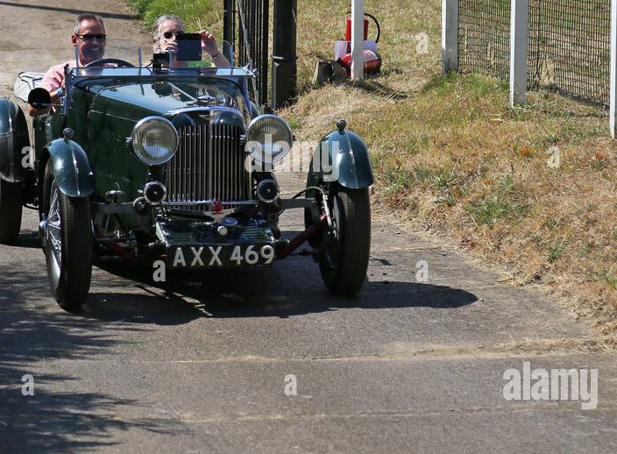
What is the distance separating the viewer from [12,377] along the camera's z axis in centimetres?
699

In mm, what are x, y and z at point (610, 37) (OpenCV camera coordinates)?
(2177, -1368, 10743)

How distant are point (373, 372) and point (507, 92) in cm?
491

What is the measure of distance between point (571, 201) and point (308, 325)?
2.32 metres

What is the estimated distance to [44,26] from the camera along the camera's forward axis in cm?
1532

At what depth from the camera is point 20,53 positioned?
14.6 meters

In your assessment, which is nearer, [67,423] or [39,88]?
[67,423]

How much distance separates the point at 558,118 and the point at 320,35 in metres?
3.91

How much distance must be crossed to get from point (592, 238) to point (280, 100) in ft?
15.6

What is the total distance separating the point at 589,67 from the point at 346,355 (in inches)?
207

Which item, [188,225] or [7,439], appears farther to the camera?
[188,225]

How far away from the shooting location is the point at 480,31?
41.7 ft

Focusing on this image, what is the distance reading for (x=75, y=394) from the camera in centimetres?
681

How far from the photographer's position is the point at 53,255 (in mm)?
8309

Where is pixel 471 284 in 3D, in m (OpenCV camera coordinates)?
(0.97, 0.34, 8.89)

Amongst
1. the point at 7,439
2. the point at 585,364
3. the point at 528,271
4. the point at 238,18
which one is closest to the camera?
the point at 7,439

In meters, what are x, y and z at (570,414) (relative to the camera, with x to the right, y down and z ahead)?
(1.21, 0.86, 6.88)

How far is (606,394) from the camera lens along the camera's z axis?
7166 millimetres

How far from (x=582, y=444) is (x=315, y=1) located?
9.42 metres

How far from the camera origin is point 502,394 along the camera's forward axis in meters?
7.09

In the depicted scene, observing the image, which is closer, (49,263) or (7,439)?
(7,439)

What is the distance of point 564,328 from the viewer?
8129 mm

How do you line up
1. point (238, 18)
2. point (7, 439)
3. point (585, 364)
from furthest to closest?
point (238, 18)
point (585, 364)
point (7, 439)
